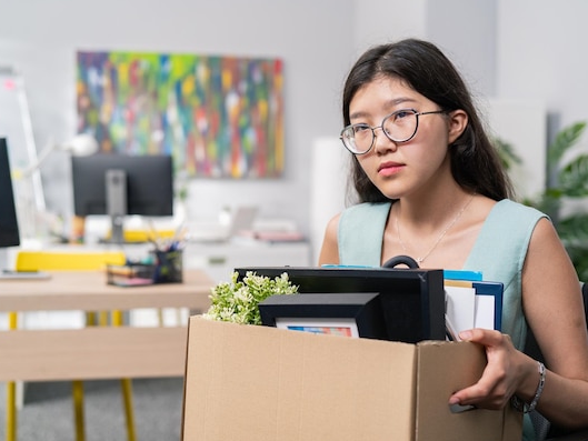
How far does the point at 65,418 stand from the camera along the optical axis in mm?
3585

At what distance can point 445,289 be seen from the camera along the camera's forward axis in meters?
1.04

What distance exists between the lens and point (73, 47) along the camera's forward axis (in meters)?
6.13

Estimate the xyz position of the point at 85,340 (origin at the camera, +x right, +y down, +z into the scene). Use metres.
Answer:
(-0.55, 0.32, 2.16)

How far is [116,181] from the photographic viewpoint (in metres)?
4.19

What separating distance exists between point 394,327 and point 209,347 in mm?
247

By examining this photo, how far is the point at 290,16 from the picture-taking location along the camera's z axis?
649 cm

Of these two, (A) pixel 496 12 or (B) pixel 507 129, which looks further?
(A) pixel 496 12

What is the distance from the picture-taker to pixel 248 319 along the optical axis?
1044 mm

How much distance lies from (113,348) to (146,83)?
4.30m

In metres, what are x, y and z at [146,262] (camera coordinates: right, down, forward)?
(-0.46, 0.13, 2.55)

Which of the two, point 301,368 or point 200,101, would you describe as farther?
point 200,101

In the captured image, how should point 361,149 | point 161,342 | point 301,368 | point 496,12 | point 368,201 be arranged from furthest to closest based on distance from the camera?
point 496,12 → point 161,342 → point 368,201 → point 361,149 → point 301,368

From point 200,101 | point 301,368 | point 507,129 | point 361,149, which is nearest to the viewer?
point 301,368

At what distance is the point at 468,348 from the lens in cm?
95

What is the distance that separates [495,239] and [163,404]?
279 centimetres

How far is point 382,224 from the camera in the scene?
5.04 ft

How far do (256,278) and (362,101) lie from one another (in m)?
0.42

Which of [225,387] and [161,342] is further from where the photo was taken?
[161,342]

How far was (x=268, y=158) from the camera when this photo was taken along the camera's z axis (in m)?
6.43

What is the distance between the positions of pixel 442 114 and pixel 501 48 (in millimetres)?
3981

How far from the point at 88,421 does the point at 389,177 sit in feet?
8.55

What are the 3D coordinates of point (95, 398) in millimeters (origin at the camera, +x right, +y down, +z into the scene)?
(-954, 853, 3944)
